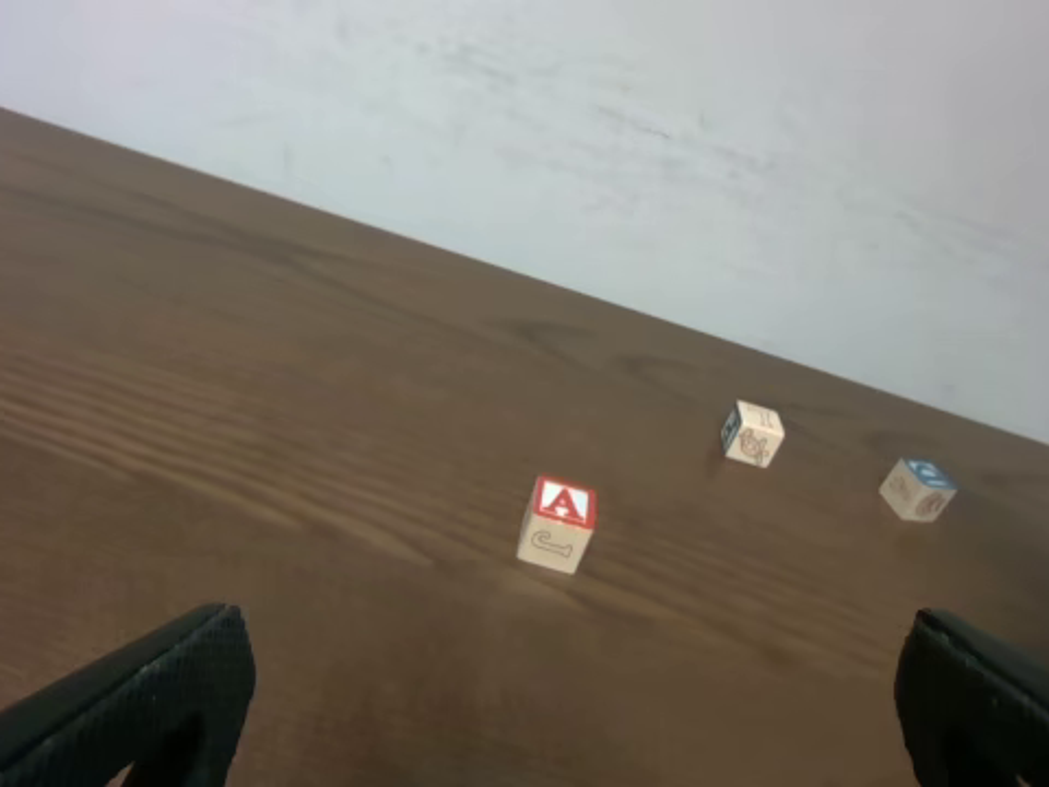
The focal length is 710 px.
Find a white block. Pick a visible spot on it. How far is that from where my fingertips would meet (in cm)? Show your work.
Where the fingertips would meet: pixel (563, 644), depth ~ 9.5 cm
White block: pixel (916, 490), depth ~ 46.4 cm
Ahead = object depth - fingertip depth = 46.4 - 9.5 = 36.9 cm
Right of the fingertips ~ 22.8 cm
Down from the fingertips ~ 3.0 cm
Distance = sqrt(ahead**2 + right**2 + down**2) = sqrt(36.9**2 + 22.8**2 + 3.0**2) = 43.5 cm
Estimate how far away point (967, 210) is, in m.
0.596
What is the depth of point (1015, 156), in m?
0.574
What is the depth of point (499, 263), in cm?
64.1
